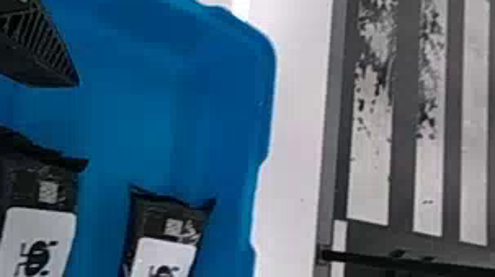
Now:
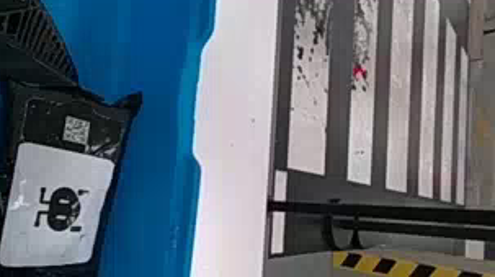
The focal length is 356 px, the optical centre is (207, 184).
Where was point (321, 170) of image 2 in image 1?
[383, 220]
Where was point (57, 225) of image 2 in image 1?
out of view
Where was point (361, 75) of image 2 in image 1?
[428, 123]
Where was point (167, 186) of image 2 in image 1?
[231, 266]
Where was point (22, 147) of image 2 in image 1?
[140, 240]
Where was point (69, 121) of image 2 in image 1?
[169, 221]
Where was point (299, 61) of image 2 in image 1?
[360, 113]
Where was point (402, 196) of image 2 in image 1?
[481, 249]
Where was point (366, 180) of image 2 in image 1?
[436, 231]
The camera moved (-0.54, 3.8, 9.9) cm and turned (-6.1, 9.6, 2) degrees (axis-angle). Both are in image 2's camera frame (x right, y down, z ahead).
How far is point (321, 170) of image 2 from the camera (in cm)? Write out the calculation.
Match in image 1: (383, 220)
Lens distortion: small
Corrected for the turn = (383, 220) rotated by (6.1, -9.6, -2) degrees = (314, 176)
Parallax in x = 314 - 321 = -7 px, too small to triangulate
Estimated depth ≈ 208.7 cm
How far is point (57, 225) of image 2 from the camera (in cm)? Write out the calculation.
Match in image 1: out of view, so can't triangulate
Estimated depth ≈ 20.0 cm
